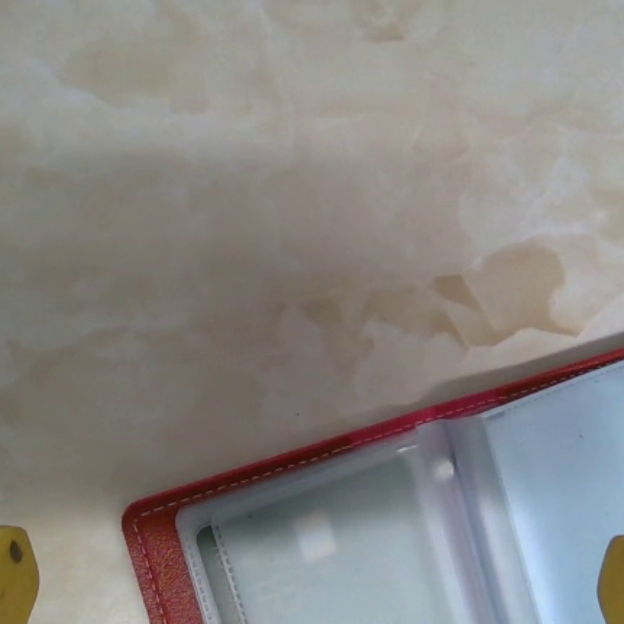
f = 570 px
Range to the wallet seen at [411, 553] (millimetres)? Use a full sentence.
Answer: The camera sees the wallet seen at [411, 553] at a depth of 149 mm.
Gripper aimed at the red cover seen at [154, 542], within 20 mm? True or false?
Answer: False
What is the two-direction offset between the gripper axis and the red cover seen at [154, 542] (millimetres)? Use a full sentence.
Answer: Aligning the claw with the red cover seen at [154, 542] in gripper coordinates takes 39 mm left and 28 mm down.
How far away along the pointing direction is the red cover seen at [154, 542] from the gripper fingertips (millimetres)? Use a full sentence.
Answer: For the fingertips to be even with the red cover seen at [154, 542], the arm must advance 32 mm.
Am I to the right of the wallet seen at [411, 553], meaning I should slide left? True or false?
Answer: False
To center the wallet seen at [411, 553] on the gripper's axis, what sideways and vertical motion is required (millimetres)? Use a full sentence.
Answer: The alignment correction needed for the wallet seen at [411, 553] in the end effector's frame is 25 mm right and 41 mm down.
